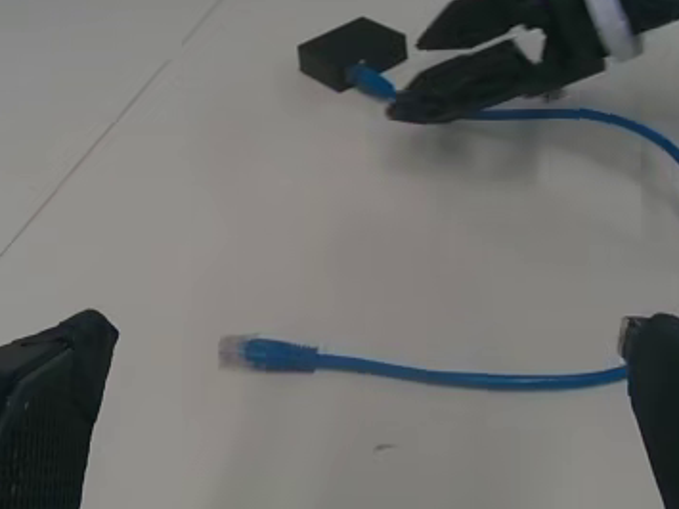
What's the z-distance of the spot at pixel (582, 12) from the camera in cm? Just the number.
32.7
Report the point-to-point distance between the spot at pixel (582, 12) and the spot at pixel (503, 462). Measure in cm. Just the number.
19.3
Compared with the spot at pixel (437, 178), is the spot at pixel (347, 429) closer to the camera? True or false?
True
Of the spot at pixel (469, 64) and the spot at pixel (287, 333), which sits deeper in the scene?
spot at pixel (469, 64)
what is distance of the spot at pixel (503, 462) to the camera
Measure in cm. Just the number.
25.7
